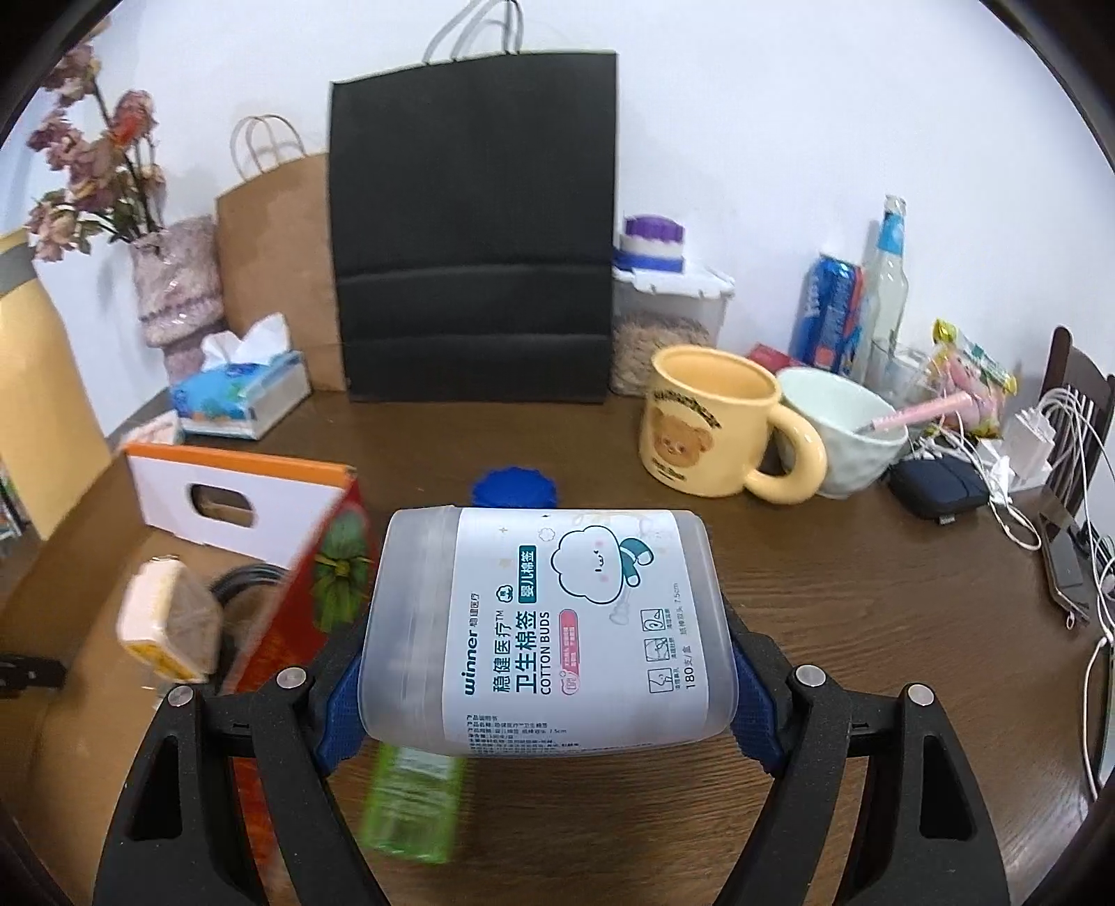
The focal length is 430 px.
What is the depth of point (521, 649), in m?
0.081
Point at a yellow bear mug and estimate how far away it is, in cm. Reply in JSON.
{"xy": [716, 424], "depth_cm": 24.9}
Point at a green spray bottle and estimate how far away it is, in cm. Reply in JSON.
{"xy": [413, 800], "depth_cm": 10.7}
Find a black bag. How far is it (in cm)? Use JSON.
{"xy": [474, 228], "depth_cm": 30.4}
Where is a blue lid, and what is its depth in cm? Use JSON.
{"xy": [517, 489], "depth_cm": 26.0}
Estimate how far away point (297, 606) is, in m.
0.136
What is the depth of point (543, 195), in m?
0.287
